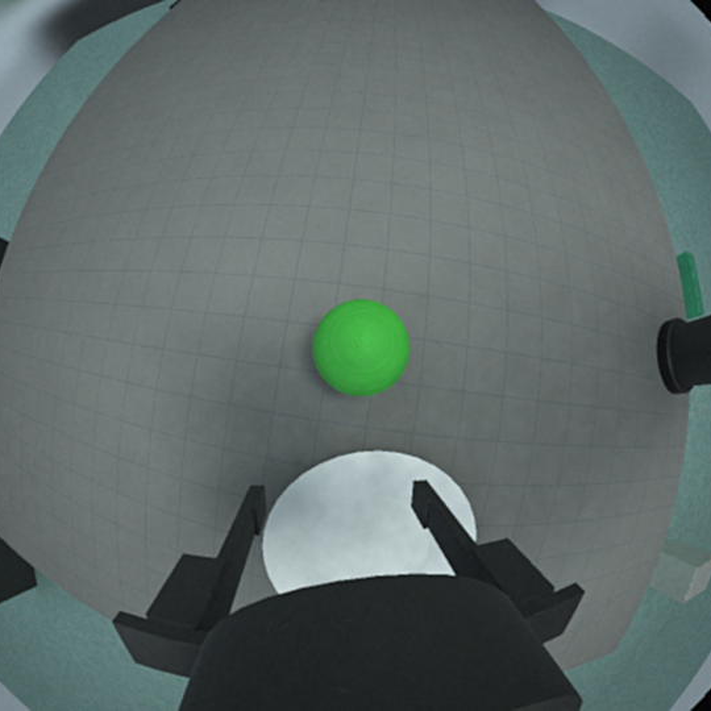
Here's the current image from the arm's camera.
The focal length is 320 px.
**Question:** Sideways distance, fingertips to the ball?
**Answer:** 0.5 inches to the right

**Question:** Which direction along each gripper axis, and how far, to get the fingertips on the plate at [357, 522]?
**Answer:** 0.8 inches to the right, 2.4 inches down, 2.8 inches forward

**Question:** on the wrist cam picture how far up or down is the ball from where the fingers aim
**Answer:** 3.1 inches up

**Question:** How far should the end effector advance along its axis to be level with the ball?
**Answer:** 1.3 inches

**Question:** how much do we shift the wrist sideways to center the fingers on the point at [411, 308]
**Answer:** 2.6 inches to the right

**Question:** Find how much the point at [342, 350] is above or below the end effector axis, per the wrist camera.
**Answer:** 3.0 inches up

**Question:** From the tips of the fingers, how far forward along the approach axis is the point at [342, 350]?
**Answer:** 1.4 inches

